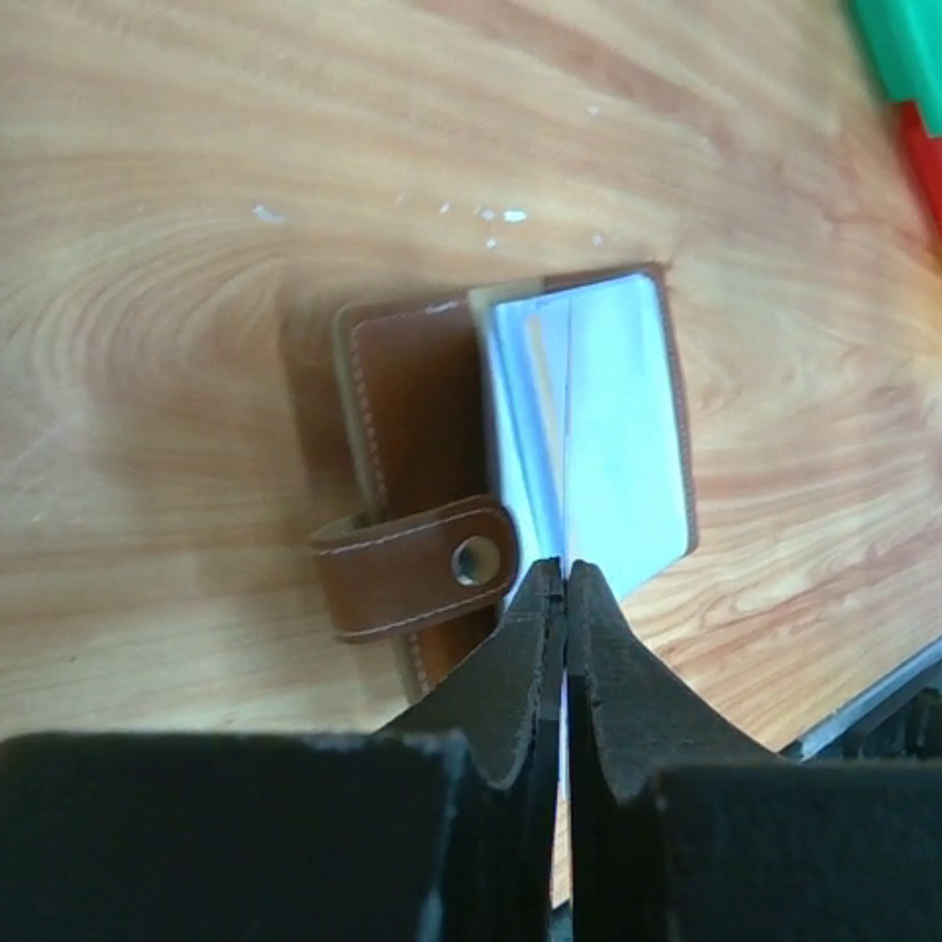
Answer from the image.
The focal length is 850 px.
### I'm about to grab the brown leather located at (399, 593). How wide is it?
about 1.0 inches

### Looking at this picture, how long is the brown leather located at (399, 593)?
about 1.7 inches

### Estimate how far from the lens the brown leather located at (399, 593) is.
about 7.1 inches

